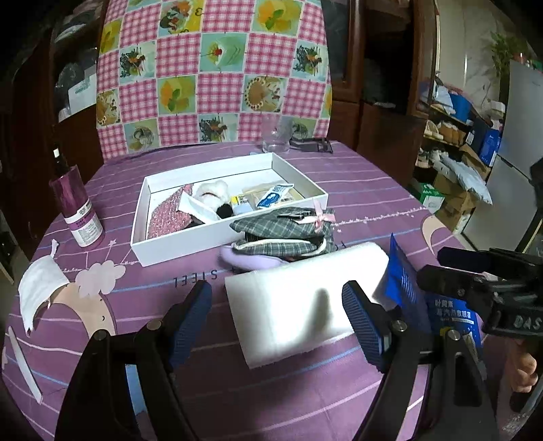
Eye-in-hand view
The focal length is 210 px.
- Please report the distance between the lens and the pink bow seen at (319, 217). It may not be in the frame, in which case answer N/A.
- 7.1 inches.
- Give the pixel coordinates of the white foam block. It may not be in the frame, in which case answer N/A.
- (299, 299)
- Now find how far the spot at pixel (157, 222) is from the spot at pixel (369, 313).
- 10.6 inches.
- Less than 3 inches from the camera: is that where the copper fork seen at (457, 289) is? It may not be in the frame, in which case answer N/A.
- N/A
